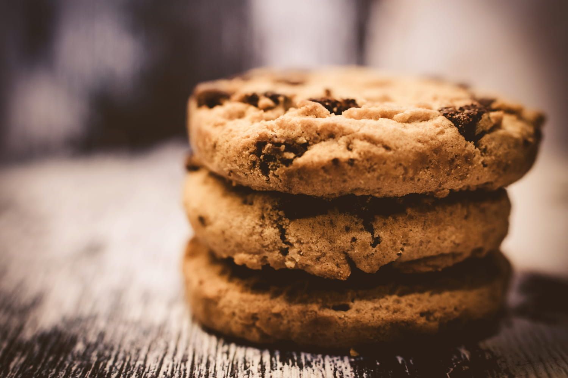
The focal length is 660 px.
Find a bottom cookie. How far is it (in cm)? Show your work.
Position in the image: (340, 302)
Edge pixels: (190, 302), (504, 297)
Apparent span = √((504 − 190)² + (302 − 297)²) = 314 px
Physical span ≈ 6.1 cm
Depth = focal length × physical span / apparent span = 660 × 6.1 / 314 = 12.8 cm
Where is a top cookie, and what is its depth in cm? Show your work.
Position in the image: (358, 135)
Edge pixels: (191, 123), (537, 143)
Apparent span = √((537 − 191)² + (143 − 123)²) = 347 px
Physical span ≈ 6.4 cm
Depth = focal length × physical span / apparent span = 660 × 6.4 / 347 = 12.2 cm
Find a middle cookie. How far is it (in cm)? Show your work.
Position in the image: (342, 228)
Edge pixels: (190, 221), (506, 232)
Apparent span = √((506 − 190)² + (232 − 221)²) = 316 px
Physical span ≈ 5.9 cm
Depth = focal length × physical span / apparent span = 660 × 5.9 / 316 = 12.3 cm
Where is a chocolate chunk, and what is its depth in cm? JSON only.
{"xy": [278, 154], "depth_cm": 11.7}
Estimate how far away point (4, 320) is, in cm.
14.8
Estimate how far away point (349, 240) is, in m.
0.121
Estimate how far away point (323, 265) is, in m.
0.122
